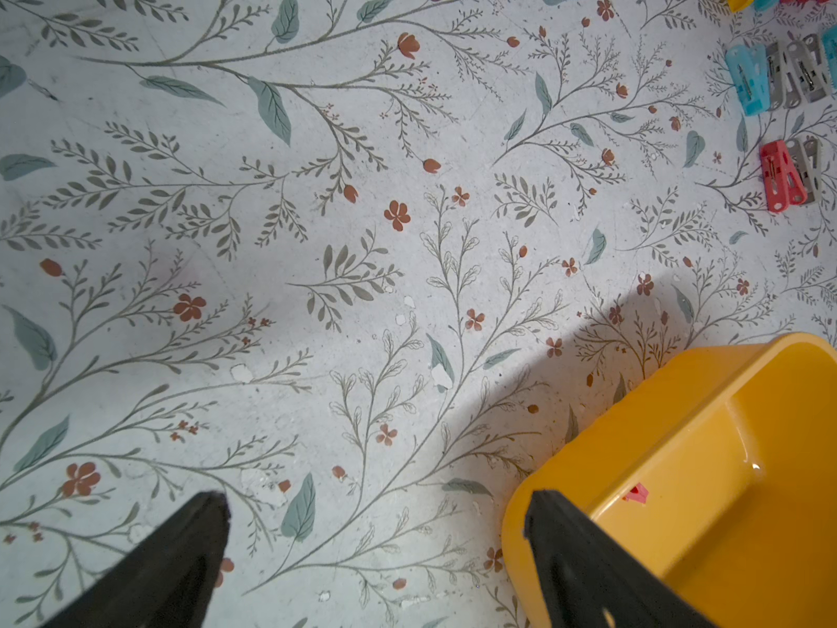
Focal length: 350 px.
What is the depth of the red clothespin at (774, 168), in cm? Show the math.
True size: about 5.4 cm
Edge pixels: (765, 144), (789, 204)
Apparent size = sqrt((789 - 765)^2 + (204 - 144)^2) = 65 px
Depth = focal length * true size / apparent size = 350 * 5.4 / 65 = 29.1 cm
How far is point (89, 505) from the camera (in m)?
0.173
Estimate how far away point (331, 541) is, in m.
0.202
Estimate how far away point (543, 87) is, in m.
0.258
